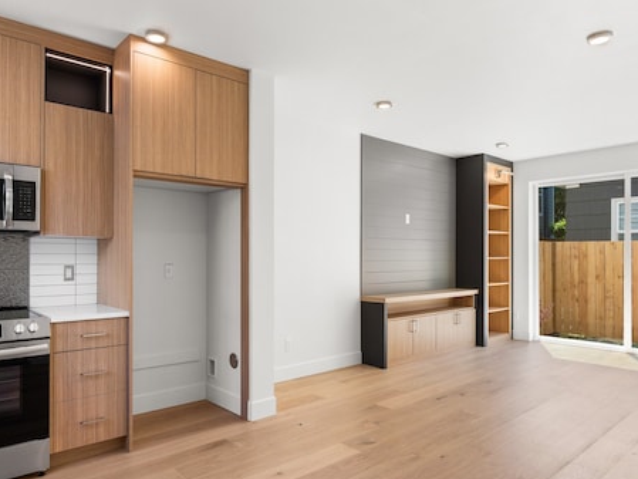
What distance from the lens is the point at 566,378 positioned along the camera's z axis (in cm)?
482

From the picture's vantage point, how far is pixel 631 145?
6152 mm

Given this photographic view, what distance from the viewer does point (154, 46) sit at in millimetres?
3059

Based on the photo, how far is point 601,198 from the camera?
6.48m

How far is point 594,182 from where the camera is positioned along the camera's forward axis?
6.55m

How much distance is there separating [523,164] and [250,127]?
16.5 ft

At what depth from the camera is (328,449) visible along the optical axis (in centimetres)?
294

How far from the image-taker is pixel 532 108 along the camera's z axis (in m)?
4.69

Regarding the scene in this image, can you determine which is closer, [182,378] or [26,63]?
[26,63]

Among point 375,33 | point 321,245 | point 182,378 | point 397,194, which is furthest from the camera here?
point 397,194

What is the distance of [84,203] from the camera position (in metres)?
2.99

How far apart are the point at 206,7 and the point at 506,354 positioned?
17.4 ft

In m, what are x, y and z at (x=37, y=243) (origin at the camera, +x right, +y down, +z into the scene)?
(-1.94, 0.03, 3.05)

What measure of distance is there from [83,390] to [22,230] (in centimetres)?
106

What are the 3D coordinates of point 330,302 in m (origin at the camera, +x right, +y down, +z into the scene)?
(0.12, 0.70, 5.06)

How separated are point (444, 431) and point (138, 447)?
2124 millimetres

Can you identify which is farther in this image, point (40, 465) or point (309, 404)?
point (309, 404)

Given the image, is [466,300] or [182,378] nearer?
[182,378]

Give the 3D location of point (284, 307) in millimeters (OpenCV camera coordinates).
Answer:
(-353, 696, 4614)

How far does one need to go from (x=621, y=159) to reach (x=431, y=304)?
9.87 feet

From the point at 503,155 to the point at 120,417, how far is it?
19.7 feet

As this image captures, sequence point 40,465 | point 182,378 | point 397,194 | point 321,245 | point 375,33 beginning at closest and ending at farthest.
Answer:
point 40,465 < point 375,33 < point 182,378 < point 321,245 < point 397,194

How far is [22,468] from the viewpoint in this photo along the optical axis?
2.42 m
